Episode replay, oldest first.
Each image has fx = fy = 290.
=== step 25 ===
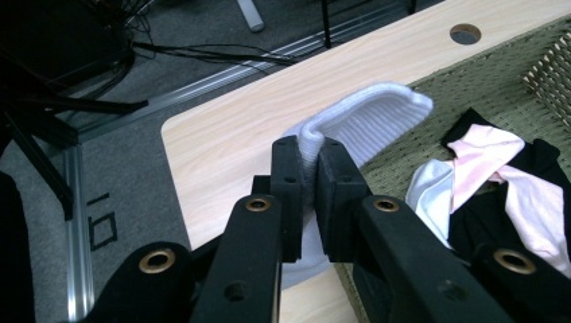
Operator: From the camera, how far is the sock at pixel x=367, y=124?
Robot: 0.14m
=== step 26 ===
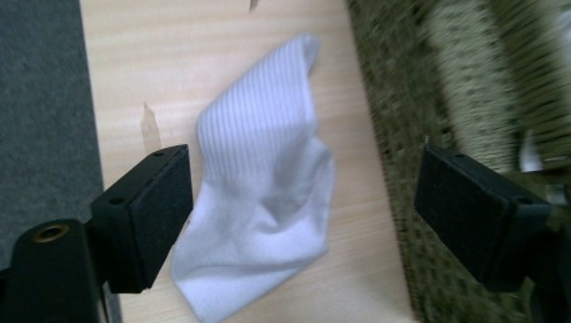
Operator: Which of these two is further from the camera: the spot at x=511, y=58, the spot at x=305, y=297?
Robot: The spot at x=305, y=297
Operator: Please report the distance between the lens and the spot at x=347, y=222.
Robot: 0.19m
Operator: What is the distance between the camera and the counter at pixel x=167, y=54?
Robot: 0.19m
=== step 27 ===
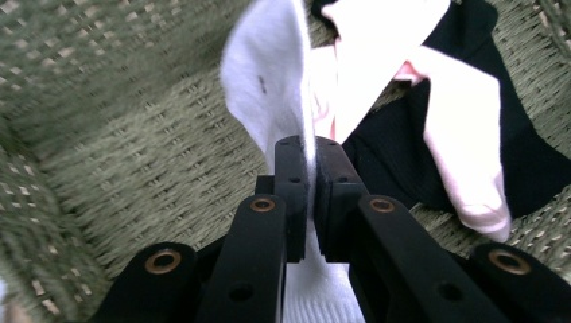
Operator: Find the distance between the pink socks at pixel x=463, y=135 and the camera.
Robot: 0.19m
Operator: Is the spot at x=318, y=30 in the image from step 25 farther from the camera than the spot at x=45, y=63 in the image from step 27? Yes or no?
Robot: Yes
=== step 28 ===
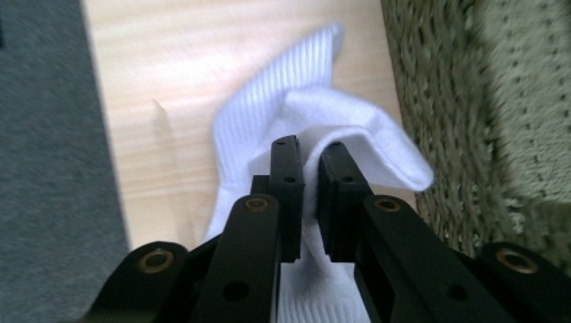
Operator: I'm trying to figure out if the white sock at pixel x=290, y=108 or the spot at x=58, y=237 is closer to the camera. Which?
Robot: The white sock at pixel x=290, y=108
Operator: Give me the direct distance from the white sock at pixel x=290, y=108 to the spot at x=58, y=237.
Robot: 0.88m
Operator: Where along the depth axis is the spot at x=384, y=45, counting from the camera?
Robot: 0.19m
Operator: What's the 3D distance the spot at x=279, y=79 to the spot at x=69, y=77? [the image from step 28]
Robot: 0.85m
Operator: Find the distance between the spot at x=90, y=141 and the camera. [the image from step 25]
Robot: 1.31m
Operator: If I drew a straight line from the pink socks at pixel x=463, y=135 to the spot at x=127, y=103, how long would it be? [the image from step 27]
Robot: 0.22m
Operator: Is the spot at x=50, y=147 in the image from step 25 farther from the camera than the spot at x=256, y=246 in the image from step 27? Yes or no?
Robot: Yes
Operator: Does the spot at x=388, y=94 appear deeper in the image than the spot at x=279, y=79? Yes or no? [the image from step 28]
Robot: Yes
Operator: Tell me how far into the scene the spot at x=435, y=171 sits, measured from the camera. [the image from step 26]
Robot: 0.09m
